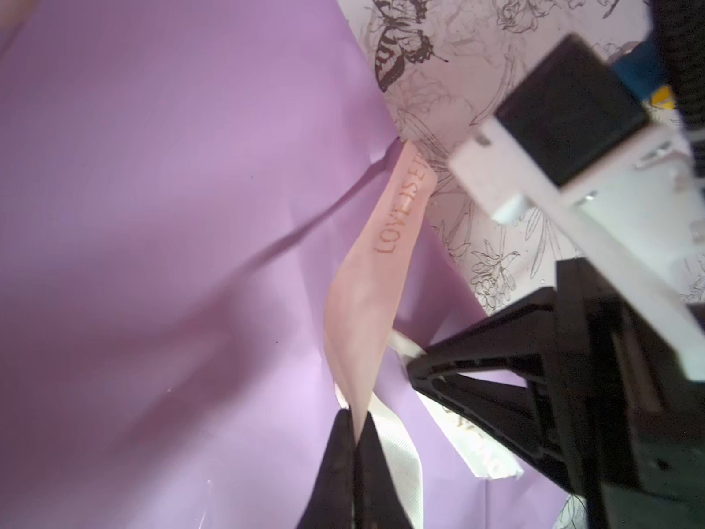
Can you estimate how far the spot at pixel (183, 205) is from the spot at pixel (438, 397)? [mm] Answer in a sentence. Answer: distance from the spot at pixel (438, 397) to the spot at pixel (183, 205) is roughly 143 mm
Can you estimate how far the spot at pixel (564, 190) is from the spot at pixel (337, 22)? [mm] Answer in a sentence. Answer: distance from the spot at pixel (337, 22) to the spot at pixel (564, 190) is roughly 126 mm
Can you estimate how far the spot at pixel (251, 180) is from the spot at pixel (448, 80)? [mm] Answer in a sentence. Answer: distance from the spot at pixel (448, 80) to the spot at pixel (251, 180) is roughly 181 mm
